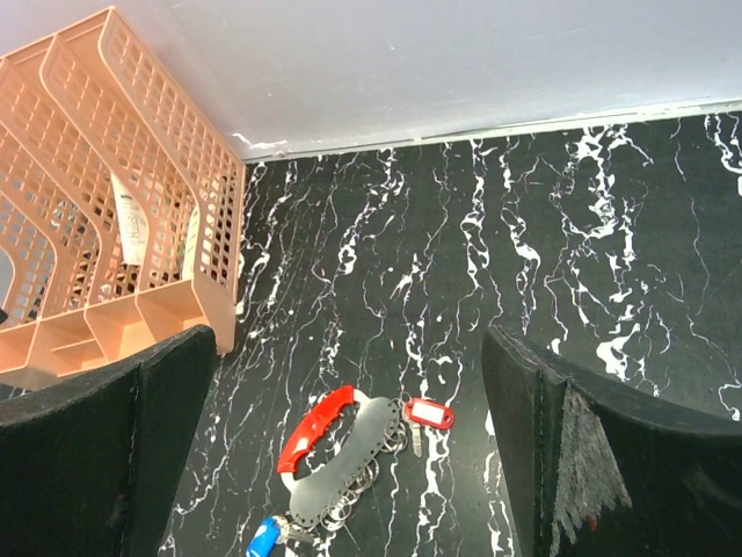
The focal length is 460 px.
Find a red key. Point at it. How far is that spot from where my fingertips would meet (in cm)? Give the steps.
Where the fingertips would meet: pixel (346, 334), depth ≈ 14.9 cm
Red key: pixel (423, 411), depth ≈ 45.7 cm
Forward = object depth − fingertip depth = 45.7 − 14.9 = 30.8 cm
Right of the fingertips ≈ 6.0 cm
Down from the fingertips ≈ 11.2 cm
Distance = √(forward² + right² + down²) = √(30.8² + 6.0² + 11.2²) = 33.3 cm
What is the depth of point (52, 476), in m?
0.069
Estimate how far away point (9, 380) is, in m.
0.597
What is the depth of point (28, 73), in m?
0.561
